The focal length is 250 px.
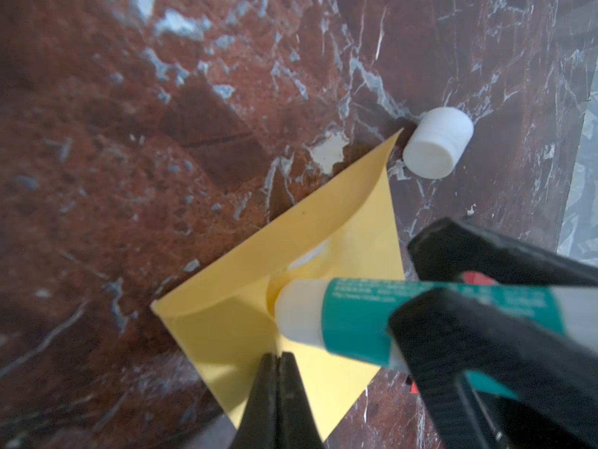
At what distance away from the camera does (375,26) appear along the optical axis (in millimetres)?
109

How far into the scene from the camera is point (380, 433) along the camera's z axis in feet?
0.543

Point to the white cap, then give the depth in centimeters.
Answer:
(437, 146), 11.9 centimeters

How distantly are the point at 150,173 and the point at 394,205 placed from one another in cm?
11.7

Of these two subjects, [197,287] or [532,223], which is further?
[532,223]

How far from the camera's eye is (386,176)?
0.123m

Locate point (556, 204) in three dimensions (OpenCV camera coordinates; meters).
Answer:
(0.380, -0.028, 0.409)

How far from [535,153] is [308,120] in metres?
0.321

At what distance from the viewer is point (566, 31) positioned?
0.965 ft

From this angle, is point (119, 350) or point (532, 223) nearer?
point (119, 350)

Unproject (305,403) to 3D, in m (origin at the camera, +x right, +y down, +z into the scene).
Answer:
(0.001, 0.047, 0.071)

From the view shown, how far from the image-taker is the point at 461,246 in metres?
0.071

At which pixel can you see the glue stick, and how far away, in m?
(358, 311), 0.072 m

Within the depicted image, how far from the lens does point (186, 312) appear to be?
2.90 inches

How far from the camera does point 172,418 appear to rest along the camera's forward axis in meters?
0.076

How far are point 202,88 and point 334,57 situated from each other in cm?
5.5

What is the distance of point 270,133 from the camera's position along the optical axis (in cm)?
8.4

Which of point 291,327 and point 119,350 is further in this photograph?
point 291,327
